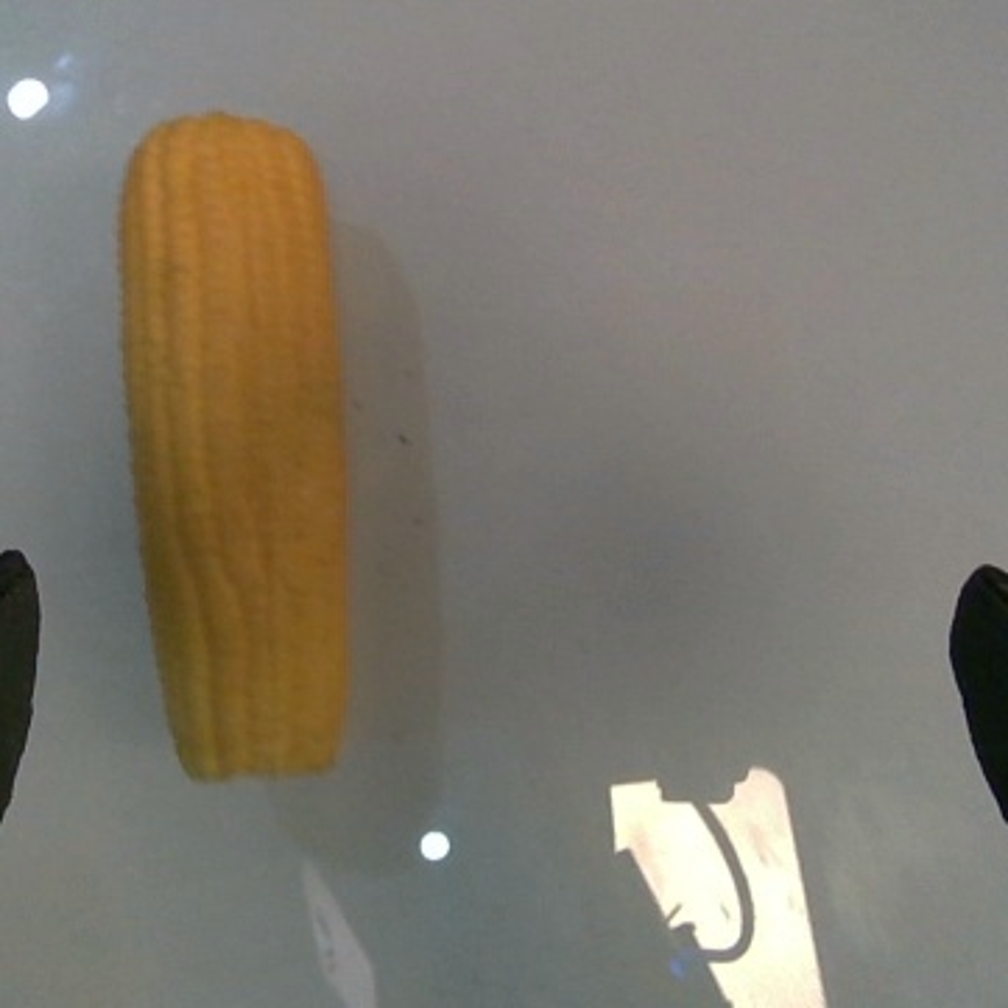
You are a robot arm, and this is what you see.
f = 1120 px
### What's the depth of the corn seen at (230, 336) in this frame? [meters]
0.21 meters.

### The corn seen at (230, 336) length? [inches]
5 inches.

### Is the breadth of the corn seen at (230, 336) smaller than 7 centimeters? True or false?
True.

